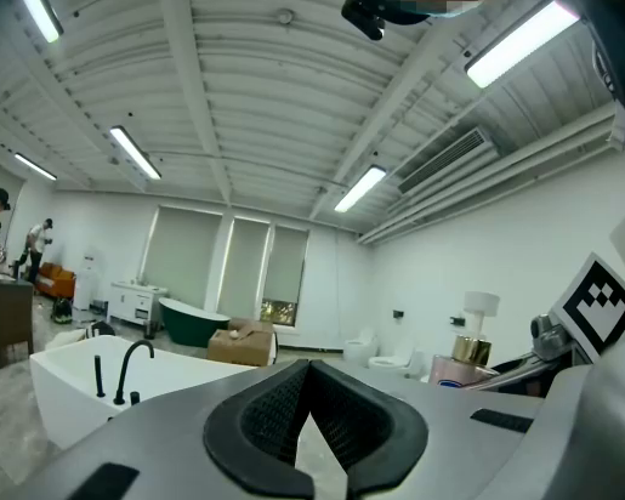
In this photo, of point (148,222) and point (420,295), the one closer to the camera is point (420,295).
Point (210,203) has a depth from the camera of 3.5 meters.
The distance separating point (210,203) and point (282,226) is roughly 1.6 meters.
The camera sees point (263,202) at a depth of 3.4 meters.
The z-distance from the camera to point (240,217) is 3.6 meters.
